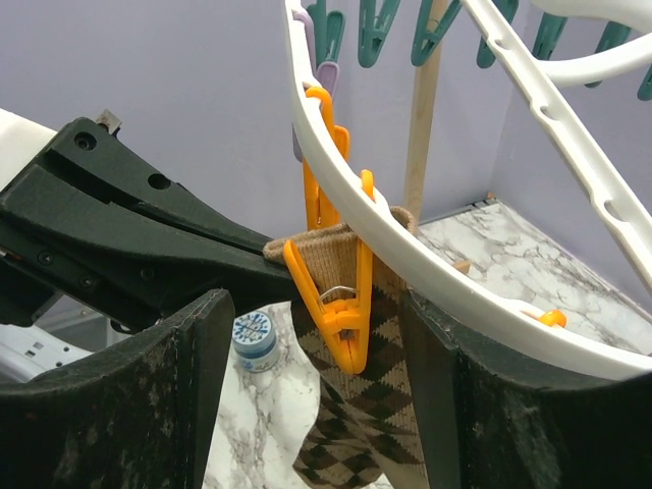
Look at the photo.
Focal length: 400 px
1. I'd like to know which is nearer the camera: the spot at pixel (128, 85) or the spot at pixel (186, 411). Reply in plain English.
Checking the spot at pixel (128, 85) against the spot at pixel (186, 411), the one with less depth is the spot at pixel (186, 411).
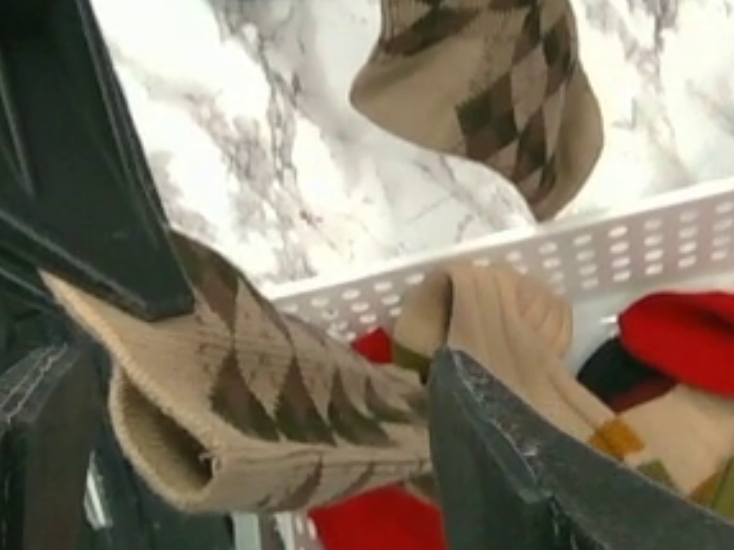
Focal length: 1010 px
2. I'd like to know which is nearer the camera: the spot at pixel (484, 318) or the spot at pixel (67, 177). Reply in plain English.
Checking the spot at pixel (484, 318) against the spot at pixel (67, 177), the one with less depth is the spot at pixel (67, 177).
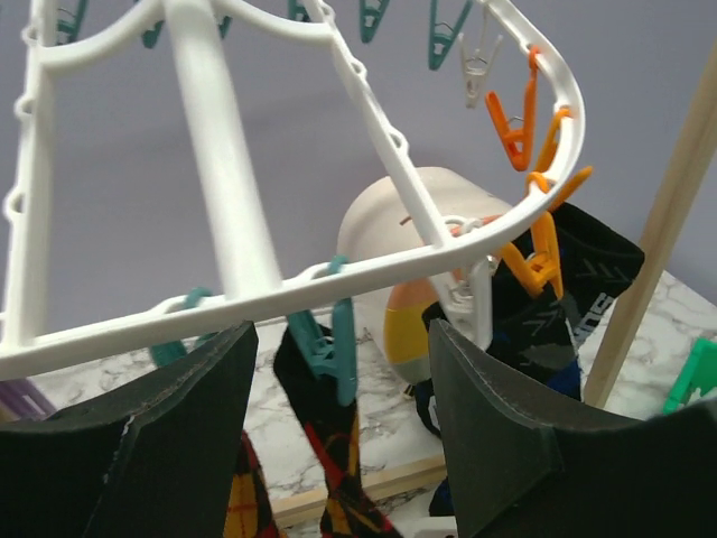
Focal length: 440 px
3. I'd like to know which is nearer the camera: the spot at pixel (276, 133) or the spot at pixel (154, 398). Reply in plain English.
Checking the spot at pixel (276, 133) against the spot at pixel (154, 398), the one with less depth is the spot at pixel (154, 398).
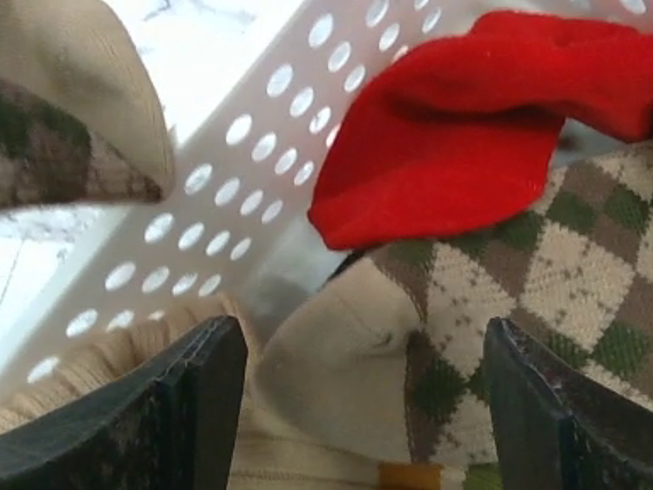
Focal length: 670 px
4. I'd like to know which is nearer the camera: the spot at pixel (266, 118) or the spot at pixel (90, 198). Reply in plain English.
Checking the spot at pixel (266, 118) against the spot at pixel (90, 198), the one with less depth is the spot at pixel (90, 198).
